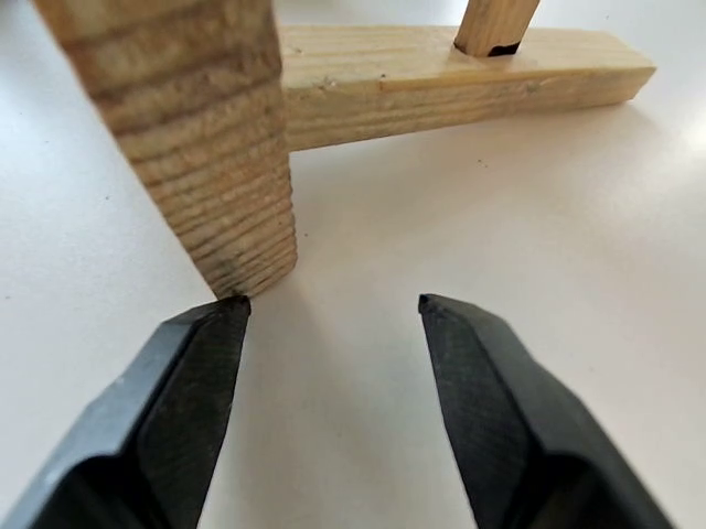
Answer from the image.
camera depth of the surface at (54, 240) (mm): 110
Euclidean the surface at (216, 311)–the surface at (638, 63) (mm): 244
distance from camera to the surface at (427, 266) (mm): 121
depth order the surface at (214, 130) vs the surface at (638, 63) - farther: surface at (638, 63)
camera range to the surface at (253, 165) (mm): 71
